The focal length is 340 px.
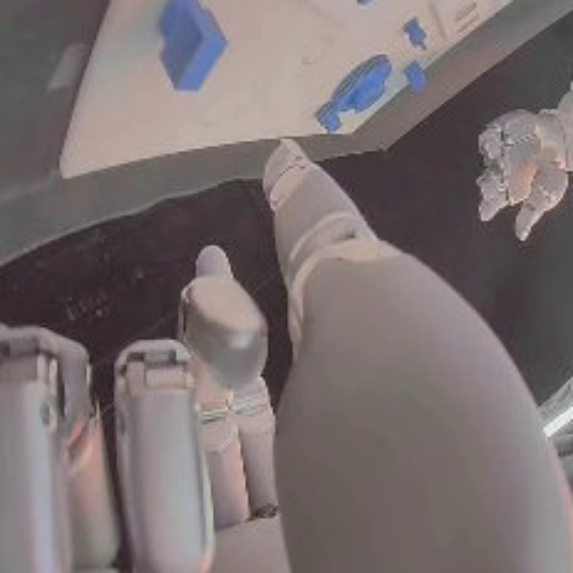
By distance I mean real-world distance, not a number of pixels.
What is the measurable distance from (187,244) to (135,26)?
0.68 metres

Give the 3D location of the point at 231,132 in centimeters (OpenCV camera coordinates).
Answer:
(-4.0, -9.1, 23.6)

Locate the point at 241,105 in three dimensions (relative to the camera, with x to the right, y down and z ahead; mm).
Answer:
(-30, -97, 212)

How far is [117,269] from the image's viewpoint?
26.01 inches

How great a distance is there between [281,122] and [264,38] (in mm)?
120

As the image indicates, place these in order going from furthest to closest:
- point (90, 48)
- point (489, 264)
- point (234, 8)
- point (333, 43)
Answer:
point (489, 264), point (333, 43), point (234, 8), point (90, 48)

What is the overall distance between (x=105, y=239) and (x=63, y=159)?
567mm

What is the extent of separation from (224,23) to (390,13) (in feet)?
0.43

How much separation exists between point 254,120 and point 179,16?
0.467 feet

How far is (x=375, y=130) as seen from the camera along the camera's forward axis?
22.02 inches

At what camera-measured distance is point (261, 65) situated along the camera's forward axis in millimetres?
183

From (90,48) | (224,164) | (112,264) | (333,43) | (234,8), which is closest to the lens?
(90,48)

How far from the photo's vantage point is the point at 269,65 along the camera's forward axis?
18.7 centimetres

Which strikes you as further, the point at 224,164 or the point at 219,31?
the point at 224,164

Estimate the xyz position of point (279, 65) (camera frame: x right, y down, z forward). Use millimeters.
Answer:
(-6, -111, 195)

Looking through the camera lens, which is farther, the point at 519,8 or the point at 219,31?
the point at 519,8

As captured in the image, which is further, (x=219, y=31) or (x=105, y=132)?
(x=105, y=132)

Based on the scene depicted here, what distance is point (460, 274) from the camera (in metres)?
1.15

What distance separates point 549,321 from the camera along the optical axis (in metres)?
1.10

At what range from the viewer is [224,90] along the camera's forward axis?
0.18 meters

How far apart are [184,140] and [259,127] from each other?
7.7 cm

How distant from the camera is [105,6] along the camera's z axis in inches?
3.71

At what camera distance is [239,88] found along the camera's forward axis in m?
0.19
